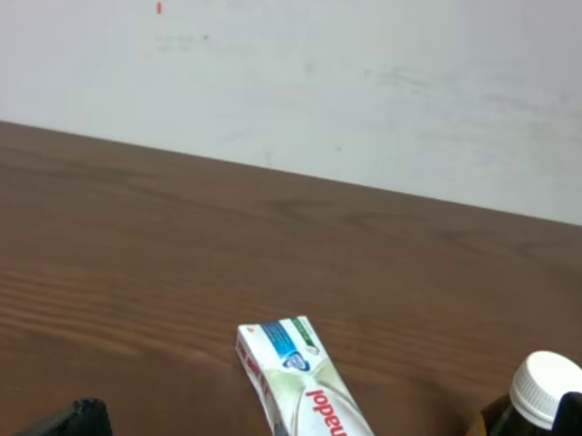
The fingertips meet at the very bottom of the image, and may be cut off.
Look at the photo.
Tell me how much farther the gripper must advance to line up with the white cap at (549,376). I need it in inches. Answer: About 3.6 inches, forward only.
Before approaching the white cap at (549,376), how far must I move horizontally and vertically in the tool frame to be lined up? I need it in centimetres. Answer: It's 10.1 centimetres right and 6.7 centimetres down.
